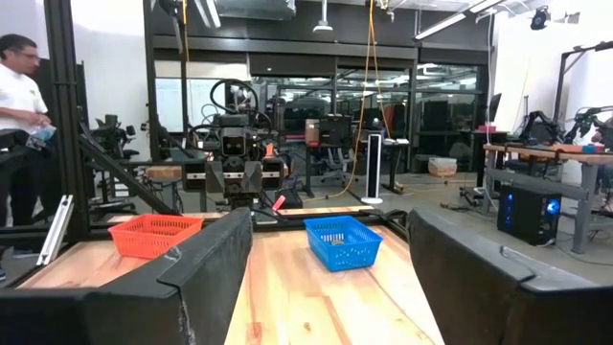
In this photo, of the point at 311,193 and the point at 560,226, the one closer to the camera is the point at 560,226.
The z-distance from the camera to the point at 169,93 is 3.76 m.
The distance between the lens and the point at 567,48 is 3.63 m.
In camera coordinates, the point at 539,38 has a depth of 3.95 m.
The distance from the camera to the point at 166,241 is 0.58 m.
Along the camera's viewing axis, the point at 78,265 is 0.57 m out.
